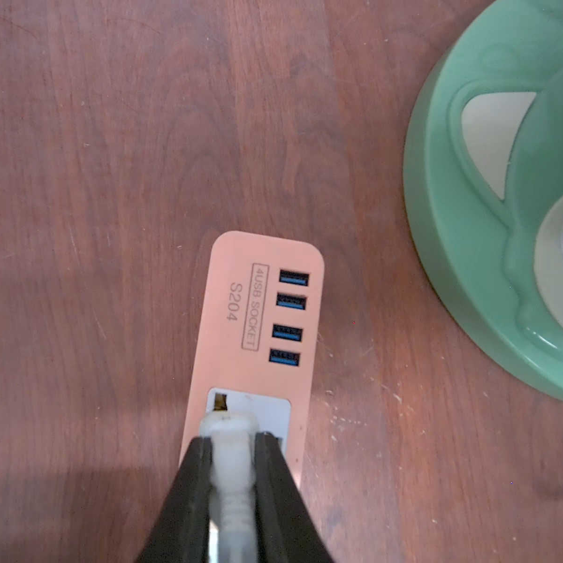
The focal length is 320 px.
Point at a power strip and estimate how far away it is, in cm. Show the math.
Position in the image: (254, 356)
Endpoints: (197, 348), (313, 365)
Size in pixels = sqrt((313 - 197)**2 + (365 - 348)**2) = 117 px
Physical size ~ 6.1 cm
Depth = focal length * physical size / size in pixels = 320 * 6.1 / 117 = 16.7 cm
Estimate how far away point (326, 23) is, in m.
0.193
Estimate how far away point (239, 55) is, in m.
0.190
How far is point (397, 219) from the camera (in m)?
0.175
